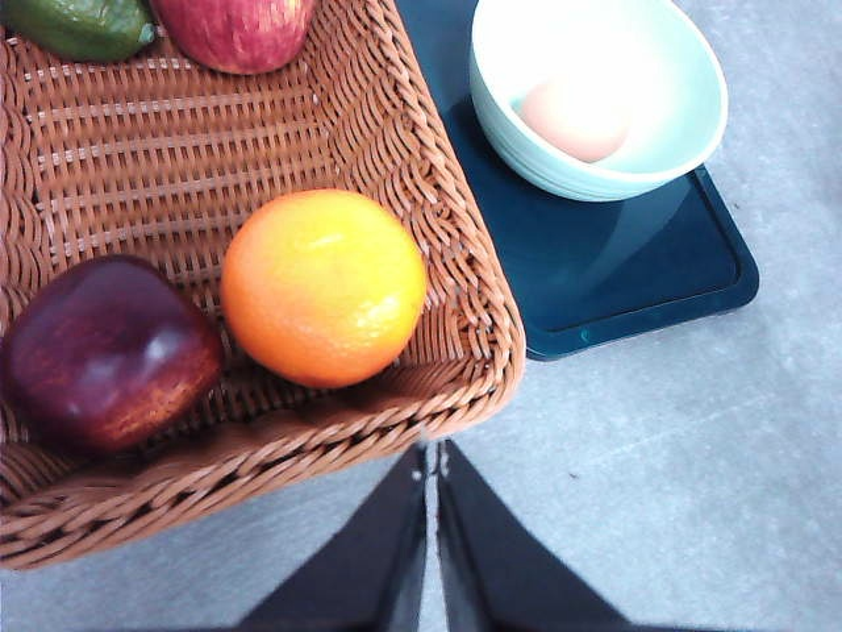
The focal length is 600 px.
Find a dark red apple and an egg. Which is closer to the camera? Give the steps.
Dark red apple: at (109, 354), depth ≈ 18.3 cm
Egg: at (576, 111), depth ≈ 35.5 cm
Compare the depths: 18.3 < 35.5
Answer: dark red apple
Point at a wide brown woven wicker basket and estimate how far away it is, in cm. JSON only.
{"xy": [145, 157], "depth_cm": 27.3}
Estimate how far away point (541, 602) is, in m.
0.072
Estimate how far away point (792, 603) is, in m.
0.286
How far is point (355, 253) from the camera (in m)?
0.212
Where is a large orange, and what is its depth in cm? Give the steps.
Position in the image: (325, 277)
Edges: (234, 237), (411, 334)
Size in pixels = √((411 - 234)² + (334 - 237)²) = 202 px
True size ≈ 7.3 cm
Distance from the camera = focal length × true size / size in pixels = 600 × 7.3 / 202 = 21.7 cm
